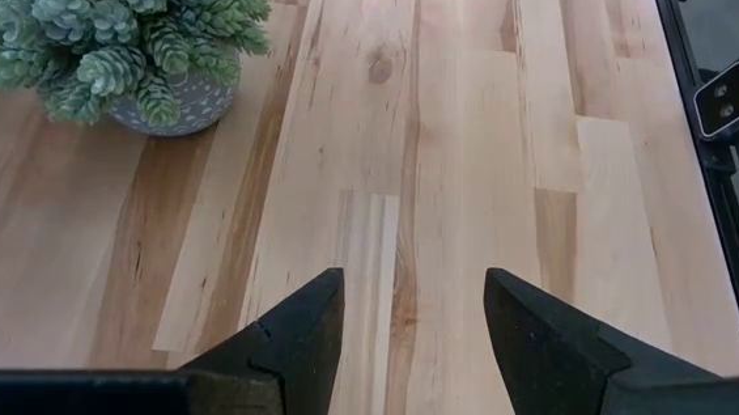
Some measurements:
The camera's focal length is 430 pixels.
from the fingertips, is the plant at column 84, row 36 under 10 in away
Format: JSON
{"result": true}
